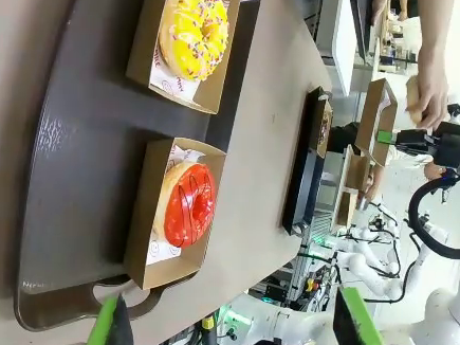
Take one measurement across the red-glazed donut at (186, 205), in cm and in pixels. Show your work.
Real size ≈ 9.0 cm
Edge pixels: (178, 245), (195, 162)
Apparent size = √((195 − 178)² + (245 − 162)²) = 85 px
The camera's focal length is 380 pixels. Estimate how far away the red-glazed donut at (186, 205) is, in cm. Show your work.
Distance from the camera = focal length × real size ÷ apparent size = 380 × 9.0 ÷ 85 = 40.2 cm
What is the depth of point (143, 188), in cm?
35.5
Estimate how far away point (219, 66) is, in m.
0.403
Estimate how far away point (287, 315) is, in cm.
109.9
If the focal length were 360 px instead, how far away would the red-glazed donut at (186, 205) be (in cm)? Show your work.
Distance from the camera = focal length × real size ÷ apparent size = 360 × 9.0 ÷ 85 = 38.1 cm
